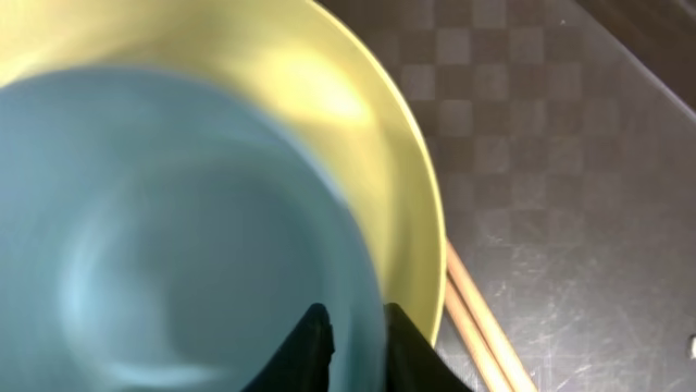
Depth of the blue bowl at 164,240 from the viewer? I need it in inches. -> Somewhere near 4.8 in.
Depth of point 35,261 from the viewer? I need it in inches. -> Somewhere near 4.8 in.
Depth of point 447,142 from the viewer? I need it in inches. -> Somewhere near 4.9 in.
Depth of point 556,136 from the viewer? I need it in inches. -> Somewhere near 4.8 in.
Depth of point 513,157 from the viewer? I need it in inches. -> Somewhere near 4.8 in.
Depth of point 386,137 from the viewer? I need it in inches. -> Somewhere near 4.2 in.
